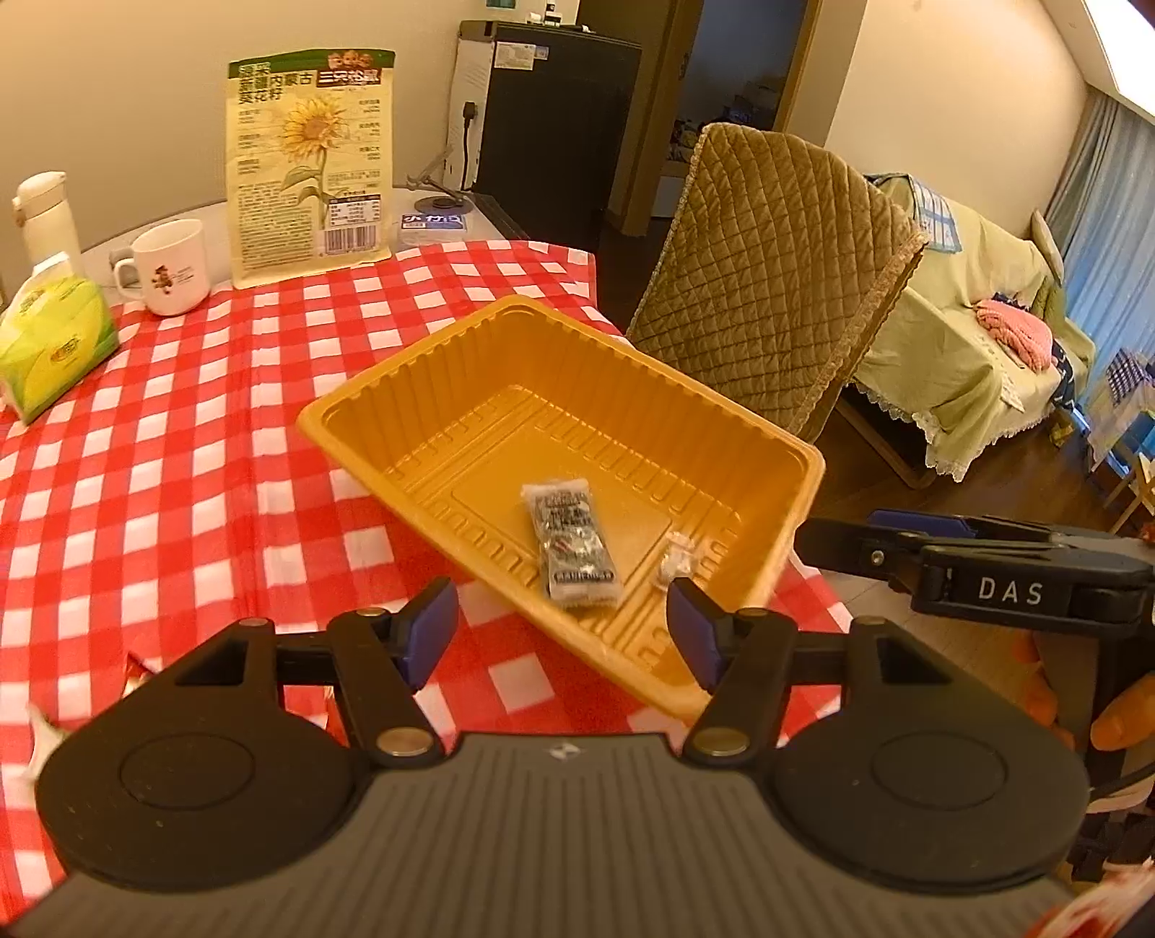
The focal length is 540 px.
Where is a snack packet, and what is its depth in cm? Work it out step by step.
Position in the image: (572, 553)
Edges: (539, 552), (602, 537)
Size in the image = sqrt((602 - 539)**2 + (552 - 537)**2) = 65 px
Physical size ~ 3.9 cm
Distance from the camera = focal length * physical size / size in the image = 540 * 3.9 / 65 = 32.4 cm
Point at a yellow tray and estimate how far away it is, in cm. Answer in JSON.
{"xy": [405, 376], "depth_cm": 34.5}
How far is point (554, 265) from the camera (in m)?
0.63
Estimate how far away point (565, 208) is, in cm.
101.8
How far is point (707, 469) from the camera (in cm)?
37.7
